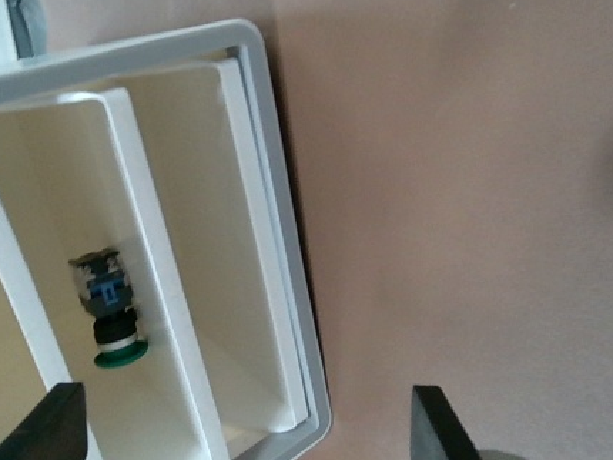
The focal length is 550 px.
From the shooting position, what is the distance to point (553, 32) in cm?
17.8

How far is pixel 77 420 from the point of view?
0.15 meters

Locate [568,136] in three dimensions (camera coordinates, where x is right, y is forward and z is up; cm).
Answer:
(8.7, 18.6, 3.2)

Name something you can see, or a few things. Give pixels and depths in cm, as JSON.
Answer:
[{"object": "green button", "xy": [114, 312], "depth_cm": 37.8}]

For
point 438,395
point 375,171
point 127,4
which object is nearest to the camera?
point 438,395

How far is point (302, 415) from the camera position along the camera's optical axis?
0.38 m

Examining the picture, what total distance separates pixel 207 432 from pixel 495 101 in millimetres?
244

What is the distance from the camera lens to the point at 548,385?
230mm

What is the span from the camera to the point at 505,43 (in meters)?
0.19

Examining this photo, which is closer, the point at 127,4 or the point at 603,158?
the point at 603,158

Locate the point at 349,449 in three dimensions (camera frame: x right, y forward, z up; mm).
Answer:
(30, 388, -151)

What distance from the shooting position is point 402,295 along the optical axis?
11.21 inches

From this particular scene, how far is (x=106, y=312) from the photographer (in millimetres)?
374

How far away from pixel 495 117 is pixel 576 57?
3.7 centimetres

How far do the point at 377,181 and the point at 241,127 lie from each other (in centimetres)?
8.6

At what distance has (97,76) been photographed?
244mm

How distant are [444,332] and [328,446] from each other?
18.5cm

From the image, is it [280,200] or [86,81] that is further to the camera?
[280,200]
